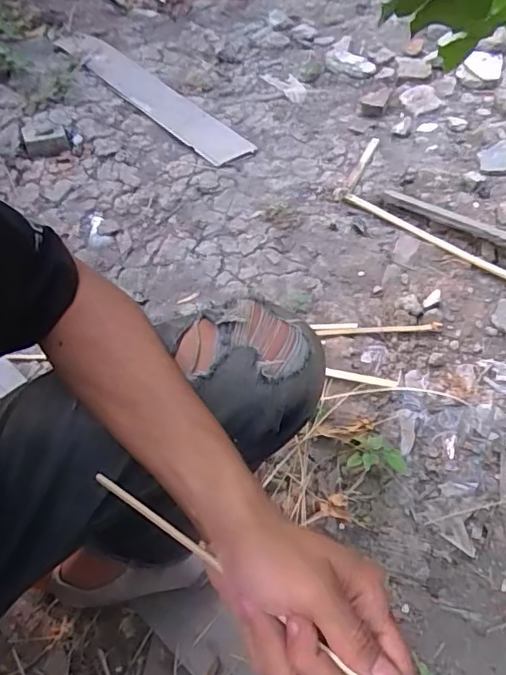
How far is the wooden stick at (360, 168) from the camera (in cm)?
125.6
